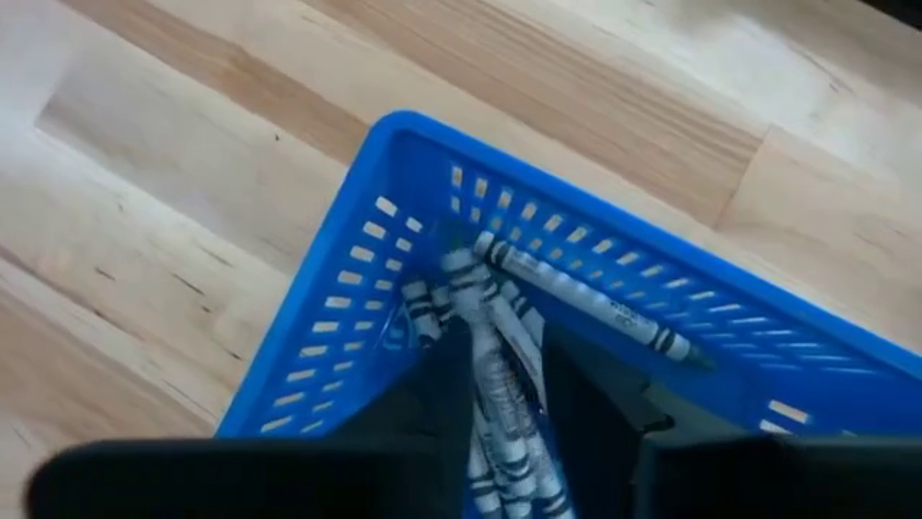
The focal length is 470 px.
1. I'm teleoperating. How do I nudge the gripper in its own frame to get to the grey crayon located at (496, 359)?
Left by 2 mm, down by 27 mm, forward by 33 mm.
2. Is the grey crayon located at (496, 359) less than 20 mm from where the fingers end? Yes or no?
No.
